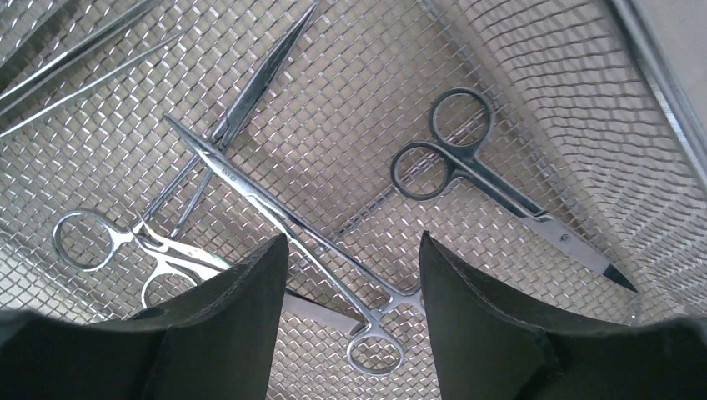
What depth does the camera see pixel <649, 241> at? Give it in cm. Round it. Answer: Pixel <649, 241> sits about 16 centimetres away.
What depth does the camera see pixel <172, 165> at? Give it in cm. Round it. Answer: Pixel <172, 165> sits about 16 centimetres away.
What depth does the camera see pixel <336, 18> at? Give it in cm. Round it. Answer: Pixel <336, 18> sits about 14 centimetres away.
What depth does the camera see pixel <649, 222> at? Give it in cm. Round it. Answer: Pixel <649, 222> sits about 15 centimetres away.
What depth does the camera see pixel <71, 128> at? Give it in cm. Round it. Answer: Pixel <71, 128> sits about 15 centimetres away.
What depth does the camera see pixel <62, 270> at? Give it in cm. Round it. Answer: Pixel <62, 270> sits about 17 centimetres away.
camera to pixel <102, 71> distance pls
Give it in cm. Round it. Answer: The camera is 14 centimetres from pixel <102, 71>.
